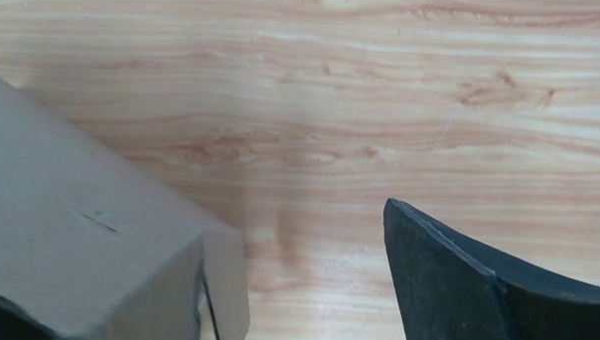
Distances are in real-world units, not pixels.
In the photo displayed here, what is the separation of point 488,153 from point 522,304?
1.115 ft

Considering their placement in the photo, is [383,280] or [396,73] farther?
[396,73]

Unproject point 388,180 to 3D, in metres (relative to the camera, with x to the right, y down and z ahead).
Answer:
(0.075, 0.009, 0.374)

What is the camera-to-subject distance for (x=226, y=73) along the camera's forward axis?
1.250ft

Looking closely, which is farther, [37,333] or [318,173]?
[318,173]

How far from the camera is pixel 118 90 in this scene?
1.220 ft

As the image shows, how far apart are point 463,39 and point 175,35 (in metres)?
0.265

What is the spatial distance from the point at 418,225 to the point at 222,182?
0.266 m

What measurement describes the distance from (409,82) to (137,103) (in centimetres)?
24.5

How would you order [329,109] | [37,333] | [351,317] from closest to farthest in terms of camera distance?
1. [37,333]
2. [351,317]
3. [329,109]

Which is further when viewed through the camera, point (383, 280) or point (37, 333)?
point (383, 280)

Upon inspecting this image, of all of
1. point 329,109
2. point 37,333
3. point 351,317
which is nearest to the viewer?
point 37,333

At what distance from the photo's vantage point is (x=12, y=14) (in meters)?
0.378

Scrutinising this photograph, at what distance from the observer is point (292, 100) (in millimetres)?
380

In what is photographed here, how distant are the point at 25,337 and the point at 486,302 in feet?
0.273

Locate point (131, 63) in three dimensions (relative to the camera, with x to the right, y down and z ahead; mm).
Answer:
(-155, -98, 377)

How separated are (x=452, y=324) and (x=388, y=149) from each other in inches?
11.49

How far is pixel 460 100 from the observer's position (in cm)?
39.0

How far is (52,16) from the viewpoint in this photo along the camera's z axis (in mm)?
380

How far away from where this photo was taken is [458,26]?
402mm

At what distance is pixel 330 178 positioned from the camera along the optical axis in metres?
0.371

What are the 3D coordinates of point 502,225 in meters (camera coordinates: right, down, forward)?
(0.168, 0.046, 0.374)

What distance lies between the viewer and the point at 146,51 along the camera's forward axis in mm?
380
